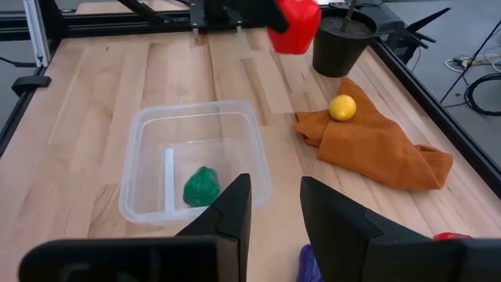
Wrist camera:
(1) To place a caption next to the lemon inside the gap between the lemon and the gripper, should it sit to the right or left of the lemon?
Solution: left
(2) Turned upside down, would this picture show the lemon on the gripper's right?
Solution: no
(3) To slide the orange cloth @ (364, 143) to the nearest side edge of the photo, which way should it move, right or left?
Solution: right
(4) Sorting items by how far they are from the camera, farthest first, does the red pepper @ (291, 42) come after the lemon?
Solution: yes
